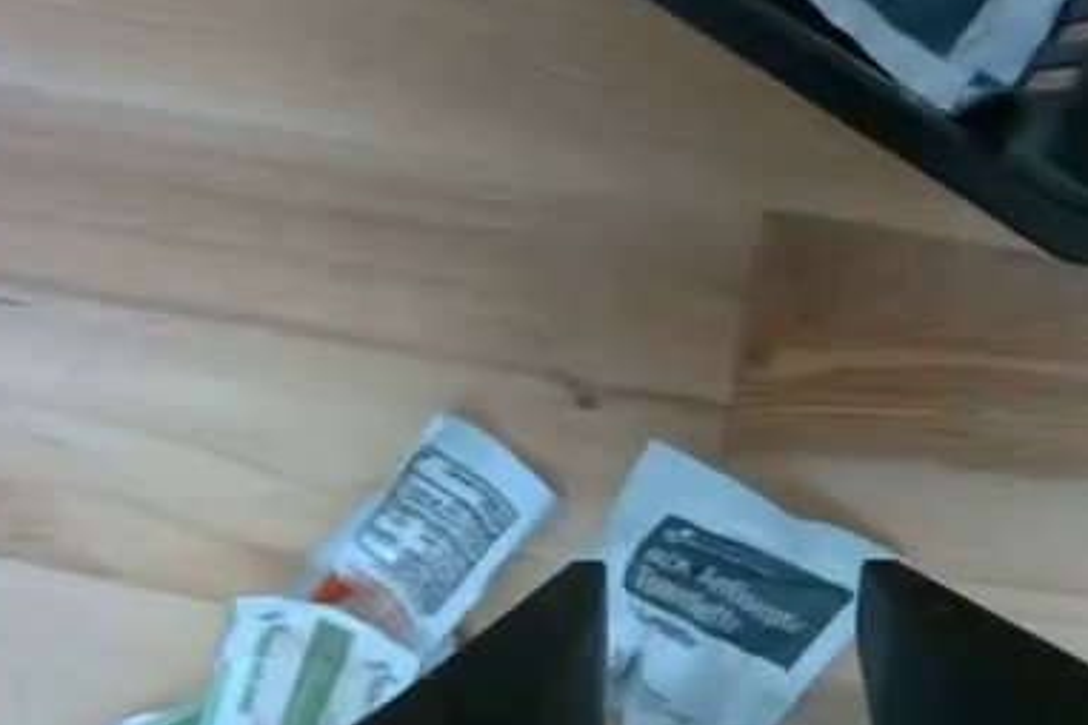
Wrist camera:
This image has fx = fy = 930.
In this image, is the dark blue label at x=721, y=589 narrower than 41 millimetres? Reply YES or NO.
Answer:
YES
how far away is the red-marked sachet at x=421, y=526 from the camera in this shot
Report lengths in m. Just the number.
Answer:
0.163
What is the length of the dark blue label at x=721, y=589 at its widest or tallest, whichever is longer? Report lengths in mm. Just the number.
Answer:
35
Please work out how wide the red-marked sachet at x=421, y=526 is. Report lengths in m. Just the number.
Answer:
0.027
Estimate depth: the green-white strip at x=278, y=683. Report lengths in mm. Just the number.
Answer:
168
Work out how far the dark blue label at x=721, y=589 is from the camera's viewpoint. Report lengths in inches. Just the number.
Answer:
6.3
